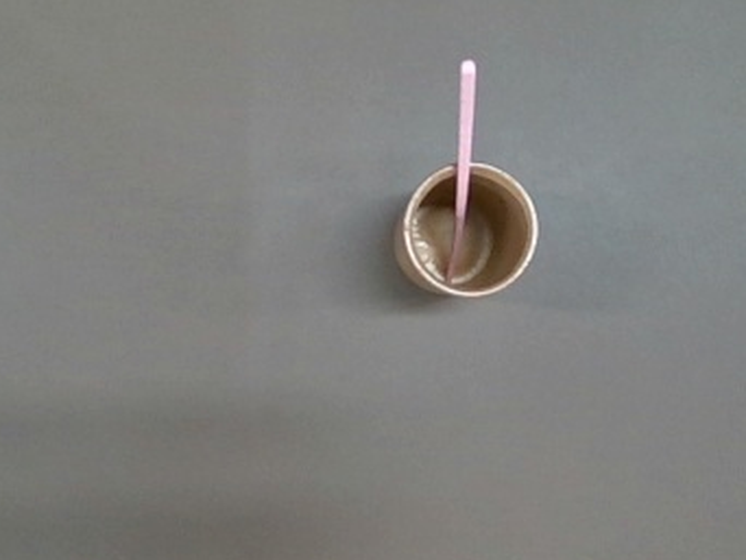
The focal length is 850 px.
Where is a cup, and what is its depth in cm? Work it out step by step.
Position in the image: (502, 216)
Edge pixels: (395, 230), (535, 230)
Size in the image = 535 - 395 = 140 px
True size ≈ 9.1 cm
Depth = focal length * true size / size in the image = 850 * 9.1 / 140 = 55.2 cm
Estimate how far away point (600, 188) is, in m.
0.628
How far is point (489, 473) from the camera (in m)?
0.655
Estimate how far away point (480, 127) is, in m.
0.623
